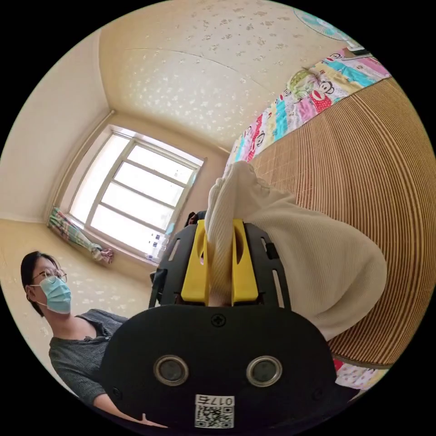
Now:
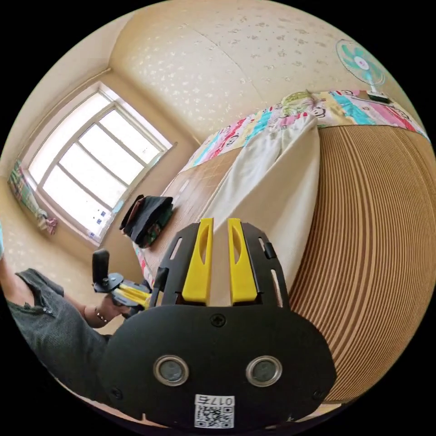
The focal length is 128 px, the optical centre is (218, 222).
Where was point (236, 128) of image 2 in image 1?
[258, 126]
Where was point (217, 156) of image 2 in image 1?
[253, 159]
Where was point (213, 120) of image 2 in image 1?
[233, 126]
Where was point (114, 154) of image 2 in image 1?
[153, 183]
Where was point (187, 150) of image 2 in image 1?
[219, 162]
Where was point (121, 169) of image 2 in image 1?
[163, 195]
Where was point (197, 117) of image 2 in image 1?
[217, 128]
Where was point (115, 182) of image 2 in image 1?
[161, 207]
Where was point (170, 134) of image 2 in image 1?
[197, 151]
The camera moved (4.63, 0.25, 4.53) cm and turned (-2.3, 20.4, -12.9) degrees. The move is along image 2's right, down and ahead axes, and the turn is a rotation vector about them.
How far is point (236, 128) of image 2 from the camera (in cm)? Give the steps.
In image 1: (258, 126)
Lens distortion: too large to triangulate
Depth ~ 100.1 cm
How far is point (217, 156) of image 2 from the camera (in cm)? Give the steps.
In image 1: (253, 159)
Lens distortion: too large to triangulate
Depth ~ 83.7 cm
